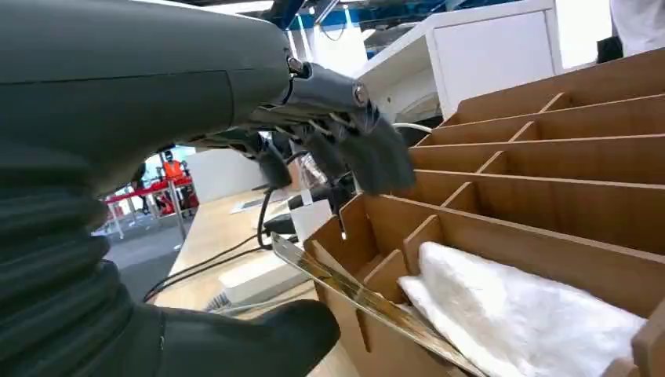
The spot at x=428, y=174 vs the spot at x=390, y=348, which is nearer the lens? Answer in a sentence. Checking the spot at x=428, y=174 against the spot at x=390, y=348, the one with less depth is the spot at x=390, y=348.
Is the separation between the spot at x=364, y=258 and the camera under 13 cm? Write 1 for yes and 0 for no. 0
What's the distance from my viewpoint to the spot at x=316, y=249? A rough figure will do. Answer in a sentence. The camera is separated from the spot at x=316, y=249 by 23 cm.
